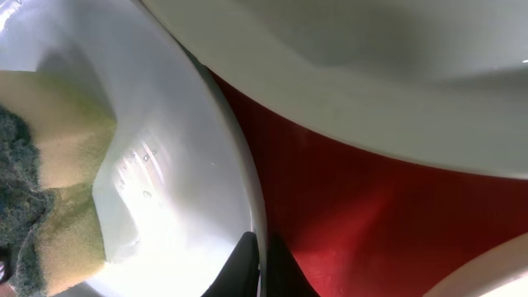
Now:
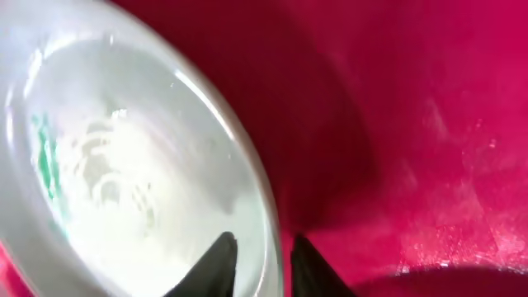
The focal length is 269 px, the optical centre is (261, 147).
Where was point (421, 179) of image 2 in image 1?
moved
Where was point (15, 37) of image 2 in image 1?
out of view
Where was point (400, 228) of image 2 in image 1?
moved
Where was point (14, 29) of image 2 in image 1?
out of view
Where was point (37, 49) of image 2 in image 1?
out of view
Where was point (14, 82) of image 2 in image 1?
out of view
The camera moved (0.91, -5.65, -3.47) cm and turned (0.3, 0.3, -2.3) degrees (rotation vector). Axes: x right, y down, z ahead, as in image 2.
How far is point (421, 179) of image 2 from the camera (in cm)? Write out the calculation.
Match in image 1: it moved, so can't triangulate
Depth ≈ 8.2 cm
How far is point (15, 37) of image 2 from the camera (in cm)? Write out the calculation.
Match in image 1: out of view, so can't triangulate
Depth ≈ 12.8 cm
